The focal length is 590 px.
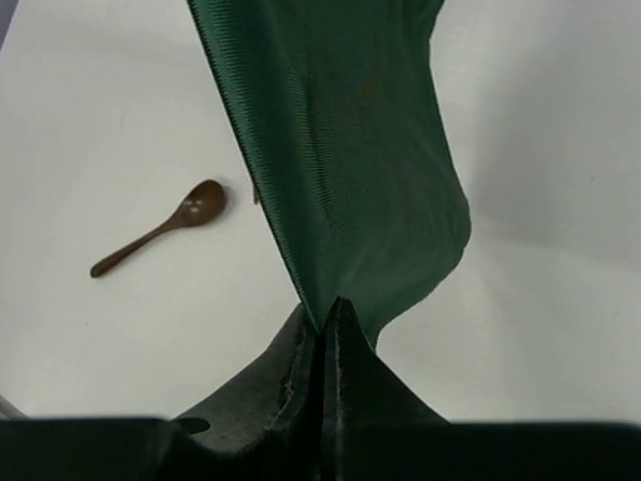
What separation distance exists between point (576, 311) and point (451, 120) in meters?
0.15

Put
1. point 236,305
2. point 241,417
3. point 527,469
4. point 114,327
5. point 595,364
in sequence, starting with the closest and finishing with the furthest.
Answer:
point 527,469
point 241,417
point 595,364
point 236,305
point 114,327

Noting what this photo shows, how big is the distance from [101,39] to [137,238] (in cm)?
20.2

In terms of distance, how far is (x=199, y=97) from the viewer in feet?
1.64

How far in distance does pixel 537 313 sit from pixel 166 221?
29.9 cm

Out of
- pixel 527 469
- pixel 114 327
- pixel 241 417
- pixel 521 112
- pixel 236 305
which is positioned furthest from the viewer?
pixel 114 327

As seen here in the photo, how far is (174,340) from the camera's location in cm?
48.1

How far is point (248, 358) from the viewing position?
0.45 meters

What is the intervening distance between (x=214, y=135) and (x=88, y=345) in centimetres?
21.4

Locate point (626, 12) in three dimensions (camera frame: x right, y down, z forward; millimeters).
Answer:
(194, -145, 360)

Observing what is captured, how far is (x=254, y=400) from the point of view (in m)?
0.09

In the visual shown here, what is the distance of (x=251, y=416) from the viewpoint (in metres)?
0.08

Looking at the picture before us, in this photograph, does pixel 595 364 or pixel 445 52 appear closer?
pixel 595 364

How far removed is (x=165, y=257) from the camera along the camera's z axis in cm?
49.5

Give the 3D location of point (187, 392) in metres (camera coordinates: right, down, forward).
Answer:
(-0.105, 0.120, 0.468)

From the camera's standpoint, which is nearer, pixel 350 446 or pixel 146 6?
pixel 350 446

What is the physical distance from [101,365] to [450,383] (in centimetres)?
30.3

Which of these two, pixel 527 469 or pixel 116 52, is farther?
pixel 116 52

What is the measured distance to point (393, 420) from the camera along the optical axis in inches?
2.96

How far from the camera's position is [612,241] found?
34.8 centimetres

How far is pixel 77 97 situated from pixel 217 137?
17.4 cm

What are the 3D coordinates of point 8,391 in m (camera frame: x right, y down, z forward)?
(-0.291, 0.141, 0.557)

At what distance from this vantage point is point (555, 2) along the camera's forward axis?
381 mm
